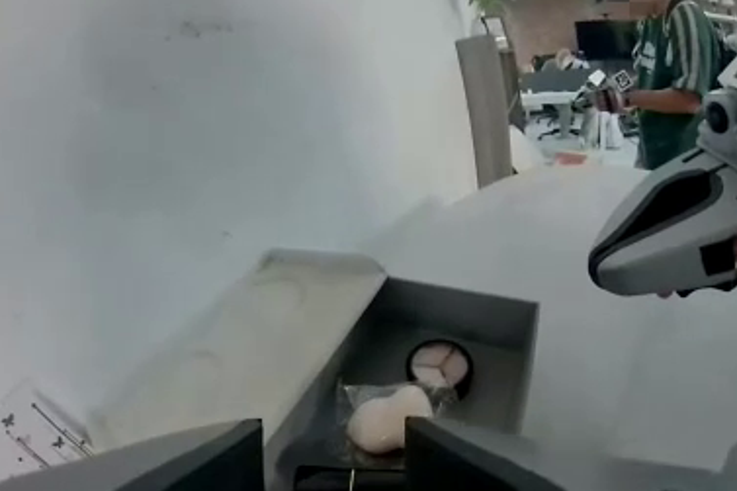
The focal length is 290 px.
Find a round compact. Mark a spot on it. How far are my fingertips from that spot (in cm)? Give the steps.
Where the fingertips would meet: at (354, 416), depth ≈ 11.0 cm
Round compact: at (438, 362), depth ≈ 21.2 cm
Ahead = object depth − fingertip depth = 21.2 − 11.0 = 10.2 cm
Right of the fingertips ≈ 7.1 cm
Down from the fingertips ≈ 0.9 cm
Distance = √(ahead² + right² + down²) = √(10.2² + 7.1² + 0.9²) = 12.5 cm
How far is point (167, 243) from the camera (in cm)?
22.9
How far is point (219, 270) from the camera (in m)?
0.273
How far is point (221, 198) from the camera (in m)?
0.264
